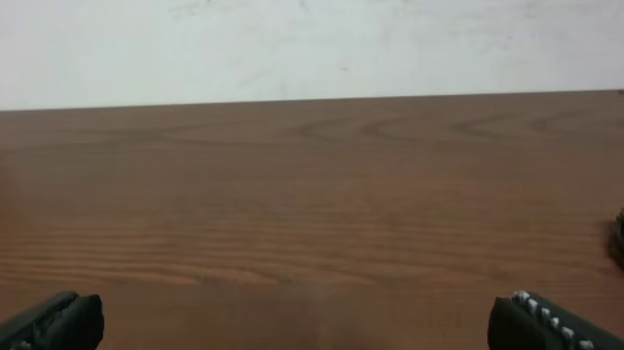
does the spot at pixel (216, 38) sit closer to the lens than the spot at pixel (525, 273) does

No

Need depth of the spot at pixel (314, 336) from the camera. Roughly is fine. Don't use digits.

Two hundred eighty-two millimetres

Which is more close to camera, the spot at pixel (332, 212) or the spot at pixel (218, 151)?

The spot at pixel (332, 212)

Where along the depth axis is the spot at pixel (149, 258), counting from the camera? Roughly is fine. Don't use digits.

Three hundred forty-eight millimetres

